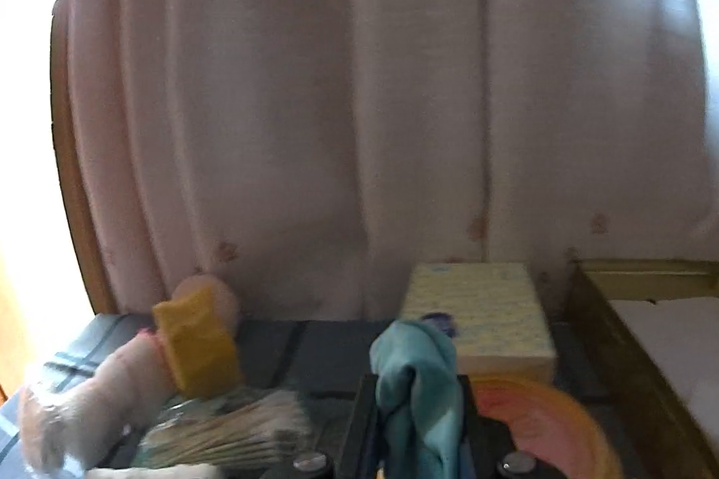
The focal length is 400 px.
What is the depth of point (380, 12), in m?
0.21
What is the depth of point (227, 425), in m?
0.19
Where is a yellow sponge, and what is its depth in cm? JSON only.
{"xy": [198, 347], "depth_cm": 19.9}
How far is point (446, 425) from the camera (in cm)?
9.2
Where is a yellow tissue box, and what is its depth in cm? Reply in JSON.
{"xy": [492, 309], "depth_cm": 24.5}
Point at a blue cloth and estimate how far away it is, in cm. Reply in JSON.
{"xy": [413, 358], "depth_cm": 10.1}
